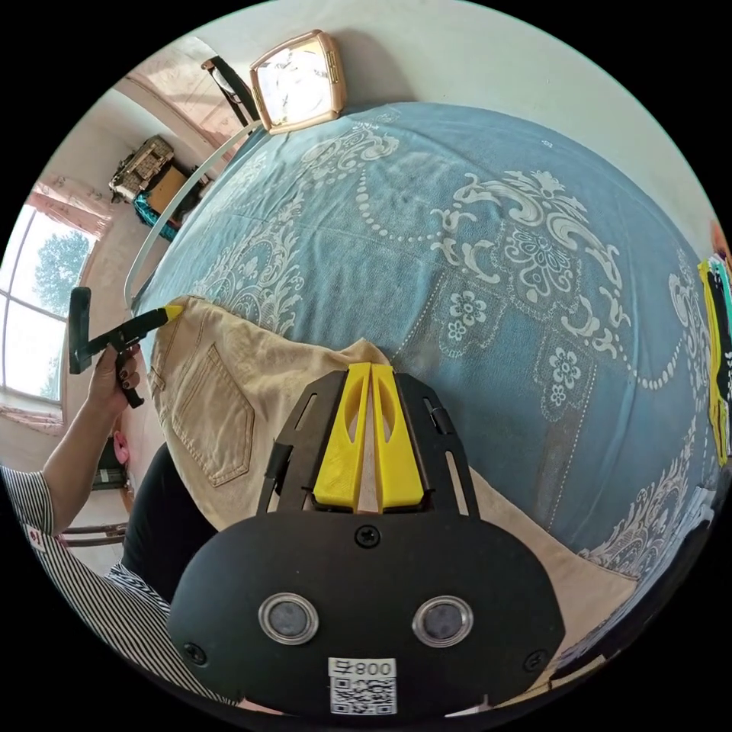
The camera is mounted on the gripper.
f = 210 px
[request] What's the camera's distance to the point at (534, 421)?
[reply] Around 14.1 centimetres
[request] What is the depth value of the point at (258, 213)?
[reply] Around 30.1 centimetres
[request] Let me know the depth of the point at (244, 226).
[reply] Around 30.6 centimetres
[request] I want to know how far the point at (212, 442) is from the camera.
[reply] Around 21.8 centimetres
